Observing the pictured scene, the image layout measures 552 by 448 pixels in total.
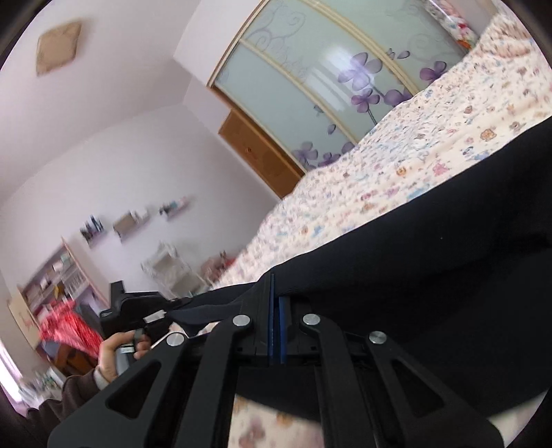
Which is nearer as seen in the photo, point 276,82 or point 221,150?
point 276,82

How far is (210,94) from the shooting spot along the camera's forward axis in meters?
2.992

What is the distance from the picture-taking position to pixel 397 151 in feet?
1.926

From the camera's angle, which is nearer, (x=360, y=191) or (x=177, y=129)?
(x=360, y=191)

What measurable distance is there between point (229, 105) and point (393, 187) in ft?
8.492

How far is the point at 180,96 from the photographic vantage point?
3.168 m

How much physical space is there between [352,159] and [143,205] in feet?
8.038

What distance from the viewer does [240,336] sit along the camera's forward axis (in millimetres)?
71

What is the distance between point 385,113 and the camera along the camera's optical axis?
5.428 ft

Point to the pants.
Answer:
(431, 248)

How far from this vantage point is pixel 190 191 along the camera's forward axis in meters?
2.823

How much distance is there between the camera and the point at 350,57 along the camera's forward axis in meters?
1.458

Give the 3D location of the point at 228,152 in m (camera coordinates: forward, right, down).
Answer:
(3.572, -0.843, -1.278)

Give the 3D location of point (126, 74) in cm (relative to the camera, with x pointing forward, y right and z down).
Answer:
(176.8, -200.7, -201.1)

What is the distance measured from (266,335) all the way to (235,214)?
3.123 meters

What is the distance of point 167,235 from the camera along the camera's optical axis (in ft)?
7.806

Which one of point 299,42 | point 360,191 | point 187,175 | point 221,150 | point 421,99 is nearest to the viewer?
point 360,191

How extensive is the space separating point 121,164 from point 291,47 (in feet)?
8.495
